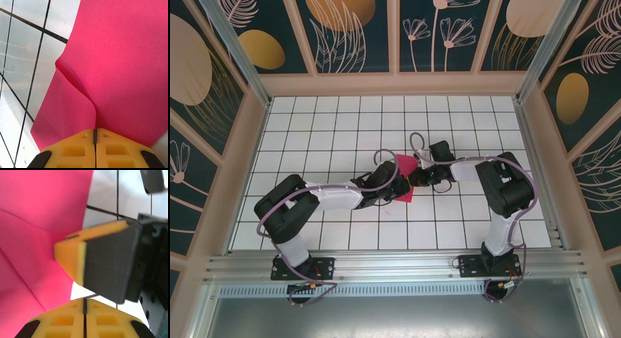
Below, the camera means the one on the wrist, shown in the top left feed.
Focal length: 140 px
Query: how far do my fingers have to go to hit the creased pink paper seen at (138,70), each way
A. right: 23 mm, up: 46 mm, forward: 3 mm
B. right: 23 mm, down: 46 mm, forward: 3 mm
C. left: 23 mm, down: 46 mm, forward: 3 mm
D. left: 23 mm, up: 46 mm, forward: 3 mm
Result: A. right: 23 mm, up: 46 mm, forward: 3 mm
